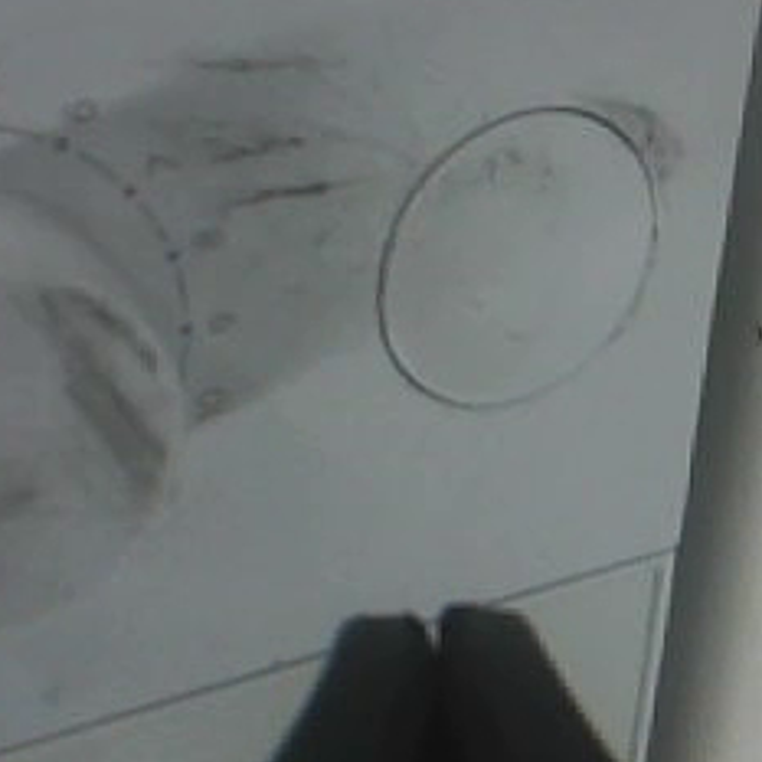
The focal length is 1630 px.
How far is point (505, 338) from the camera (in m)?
0.182
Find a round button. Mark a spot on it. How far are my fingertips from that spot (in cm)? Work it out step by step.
Where the fingertips would meet: pixel (428, 734), depth ~ 12.0 cm
Round button: pixel (515, 259), depth ~ 17.8 cm
Ahead = object depth - fingertip depth = 17.8 - 12.0 = 5.8 cm
Right of the fingertips ~ 1.0 cm
Down from the fingertips ~ -3.7 cm
Straight-line distance = sqrt(ahead**2 + right**2 + down**2) = sqrt(5.8**2 + 1.0**2 + (-3.7)**2) = 7.0 cm
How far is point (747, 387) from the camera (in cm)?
22.2
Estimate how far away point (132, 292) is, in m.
0.153
